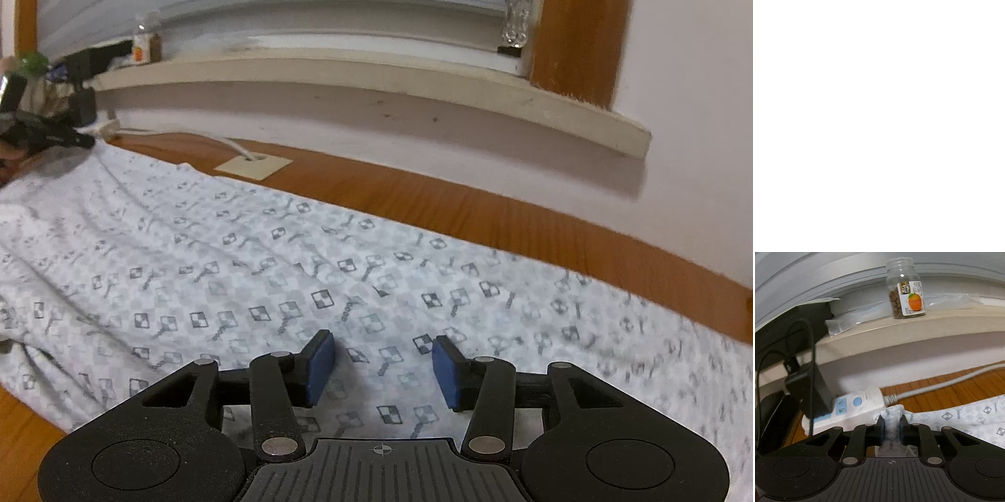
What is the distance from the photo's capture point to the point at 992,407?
0.470 ft

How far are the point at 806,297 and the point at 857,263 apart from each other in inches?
4.50

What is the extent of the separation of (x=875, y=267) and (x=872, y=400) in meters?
0.23

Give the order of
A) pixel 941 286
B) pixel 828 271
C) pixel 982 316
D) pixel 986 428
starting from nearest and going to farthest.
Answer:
pixel 986 428 < pixel 982 316 < pixel 828 271 < pixel 941 286

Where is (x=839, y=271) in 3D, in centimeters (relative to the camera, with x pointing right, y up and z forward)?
(-8.0, 19.4, 20.5)

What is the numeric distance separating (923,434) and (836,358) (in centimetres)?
13.9

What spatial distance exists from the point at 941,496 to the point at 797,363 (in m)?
0.19

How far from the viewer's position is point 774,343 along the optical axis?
0.15 meters

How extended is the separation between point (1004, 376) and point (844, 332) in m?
0.28

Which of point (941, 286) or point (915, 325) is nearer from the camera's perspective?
point (915, 325)

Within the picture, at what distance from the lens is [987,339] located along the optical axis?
0.21 meters

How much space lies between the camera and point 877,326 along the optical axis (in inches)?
6.60

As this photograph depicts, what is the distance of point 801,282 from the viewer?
0.21 metres

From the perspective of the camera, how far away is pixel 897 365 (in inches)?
9.14

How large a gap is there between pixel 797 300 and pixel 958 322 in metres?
0.28

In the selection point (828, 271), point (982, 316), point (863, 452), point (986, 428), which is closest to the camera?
point (863, 452)

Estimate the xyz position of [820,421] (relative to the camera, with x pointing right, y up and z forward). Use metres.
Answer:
(-0.077, -0.056, 0.166)

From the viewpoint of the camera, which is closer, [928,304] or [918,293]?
[918,293]

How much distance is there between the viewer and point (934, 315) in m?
0.17

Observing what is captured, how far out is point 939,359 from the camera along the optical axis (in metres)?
0.23

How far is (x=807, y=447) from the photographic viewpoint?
0.07 meters

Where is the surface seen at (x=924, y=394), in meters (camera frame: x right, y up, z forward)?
(0.067, -0.026, 0.209)
